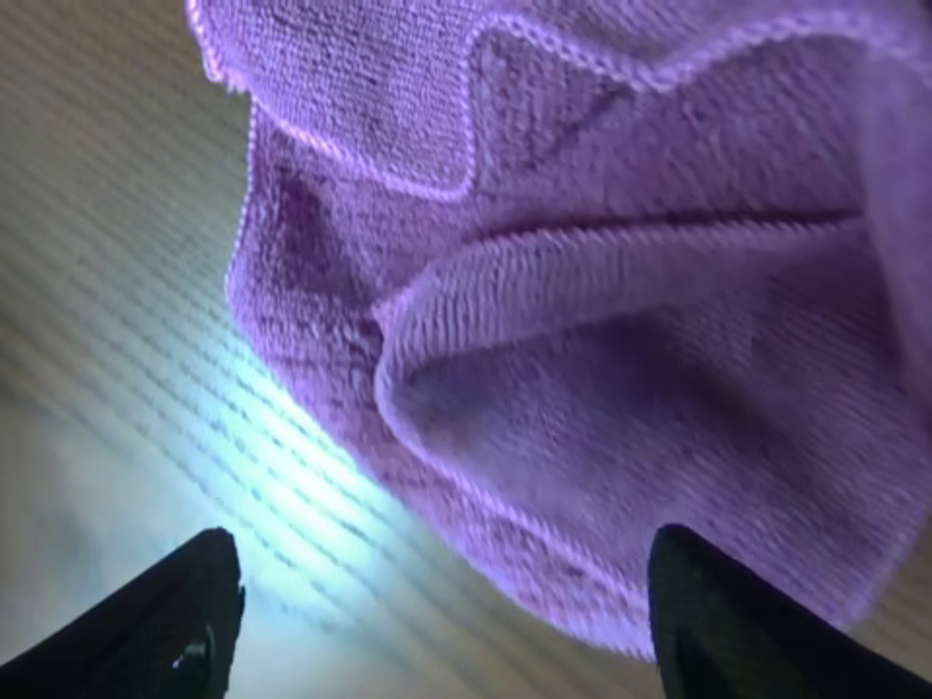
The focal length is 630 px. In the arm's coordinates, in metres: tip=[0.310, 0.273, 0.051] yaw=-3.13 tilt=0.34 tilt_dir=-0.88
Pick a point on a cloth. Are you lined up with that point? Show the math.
Cloth: at (645, 270)
Going straight down, the gripper lands at: (475, 483)
Error right in the picture ~ 0.032 m
Error up in the picture ~ 0.045 m
Picture right, in the arm's axes = (cos(yaw), sin(yaw)) = (cos(-3.13), sin(-3.13)) = (-1.000, -0.012)
Picture up, in the arm's axes = (-sin(yaw), cos(yaw)) = (0.012, -1.000)
Move = error right * picture right + error up * picture up = 0.032 * (-1.000, -0.012) + 0.045 * (0.012, -1.000) = (-0.031, -0.045) m
Goal = tip + move = (0.310, 0.273) + (-0.031, -0.045) = (0.279, 0.228) m
Distance to move = sqrt((-0.031)**2 + (-0.045)**2) = 0.055 m
Lined up (within 0.02 m)? 0.055 >= 0.02, so no
